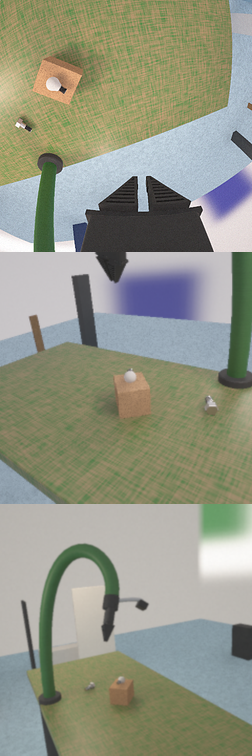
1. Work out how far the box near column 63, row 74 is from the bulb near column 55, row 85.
They're about 3.1 centimeters apart.
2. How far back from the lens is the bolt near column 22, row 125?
Around 33.1 centimeters.
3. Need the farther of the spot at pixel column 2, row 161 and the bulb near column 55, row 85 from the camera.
That's the spot at pixel column 2, row 161.
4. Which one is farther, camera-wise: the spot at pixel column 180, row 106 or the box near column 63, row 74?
It would be the spot at pixel column 180, row 106.
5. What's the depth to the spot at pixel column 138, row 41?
Looks like 31.6 centimeters.
